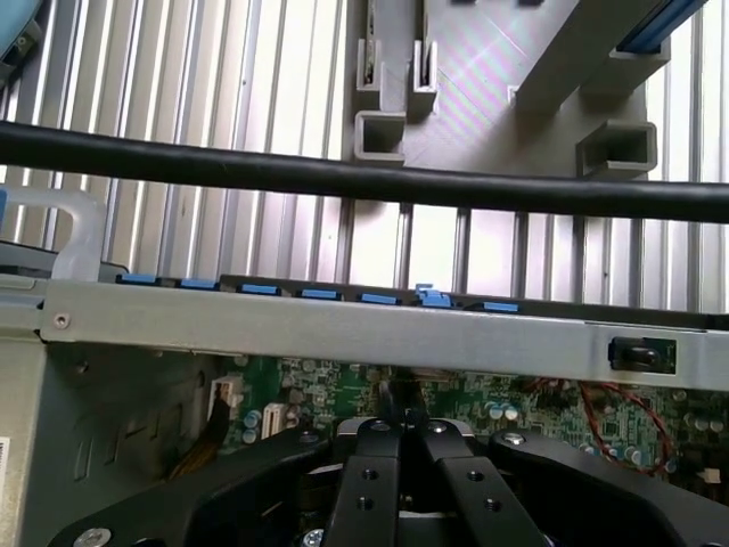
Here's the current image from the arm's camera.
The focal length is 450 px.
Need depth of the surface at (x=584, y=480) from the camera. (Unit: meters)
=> ~0.088 m
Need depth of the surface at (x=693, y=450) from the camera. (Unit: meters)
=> ~0.269 m
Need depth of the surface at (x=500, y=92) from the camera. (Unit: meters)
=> ~0.307 m
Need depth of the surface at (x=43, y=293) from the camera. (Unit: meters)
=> ~0.128 m
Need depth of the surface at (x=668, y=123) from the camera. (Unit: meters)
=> ~0.314 m
